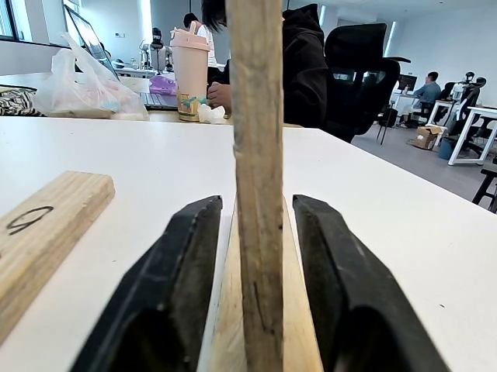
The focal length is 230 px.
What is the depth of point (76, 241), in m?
0.16
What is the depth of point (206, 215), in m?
0.08
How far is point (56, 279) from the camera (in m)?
0.13
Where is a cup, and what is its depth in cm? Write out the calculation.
Position in the image: (190, 48)
Edges: (174, 75), (206, 74)
Size in pixels = √((206 - 174)² + (75 - 74)²) = 32 px
Real size ≈ 8.0 cm
Distance from the camera = focal length · real size / size in pixels = 230 · 8.0 / 32 = 57.5 cm
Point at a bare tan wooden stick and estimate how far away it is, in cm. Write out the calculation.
Position in the image: (254, 19)
Edges: (237, 186), (281, 185)
Size in pixels = √((281 - 237)² + (186 - 185)²) = 44 px
Real size ≈ 1.1 cm
Distance from the camera = focal length · real size / size in pixels = 230 · 1.1 / 44 = 5.8 cm
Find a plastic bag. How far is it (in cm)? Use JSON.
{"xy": [97, 96], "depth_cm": 47.0}
